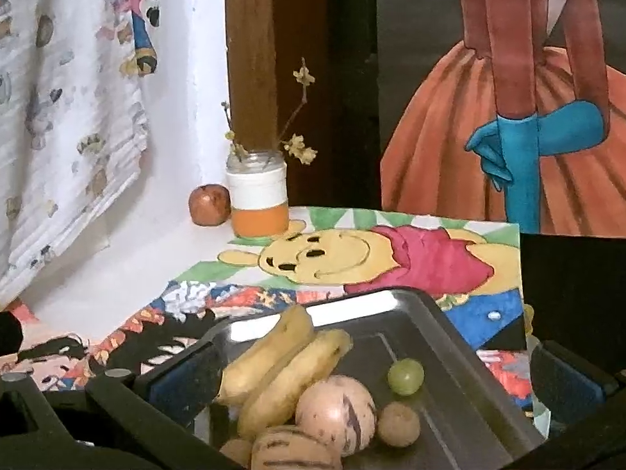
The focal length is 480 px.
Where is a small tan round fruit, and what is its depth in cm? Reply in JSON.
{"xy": [398, 424], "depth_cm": 27.4}
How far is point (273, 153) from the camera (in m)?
0.629
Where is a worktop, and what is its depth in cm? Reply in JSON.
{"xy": [115, 281], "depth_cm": 50.6}
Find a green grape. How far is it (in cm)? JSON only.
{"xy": [404, 376], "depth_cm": 31.9}
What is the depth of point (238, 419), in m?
0.284
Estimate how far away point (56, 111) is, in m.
0.429
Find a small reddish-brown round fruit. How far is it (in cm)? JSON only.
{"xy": [209, 203], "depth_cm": 66.4}
